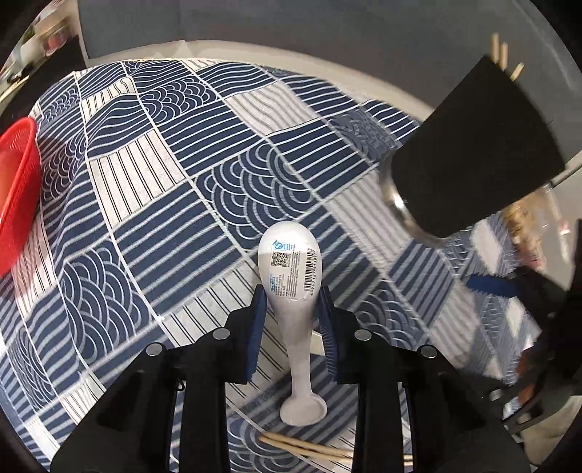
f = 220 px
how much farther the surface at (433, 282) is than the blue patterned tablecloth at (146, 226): 4 centimeters
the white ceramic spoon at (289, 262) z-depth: 11 centimeters
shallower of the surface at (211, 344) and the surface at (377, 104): the surface at (211, 344)
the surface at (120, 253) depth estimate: 12 centimeters
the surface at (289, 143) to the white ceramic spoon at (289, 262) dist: 12 centimeters
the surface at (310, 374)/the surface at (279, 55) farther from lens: the surface at (279, 55)
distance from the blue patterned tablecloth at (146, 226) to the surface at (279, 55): 30 centimeters
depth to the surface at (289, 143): 19 centimeters
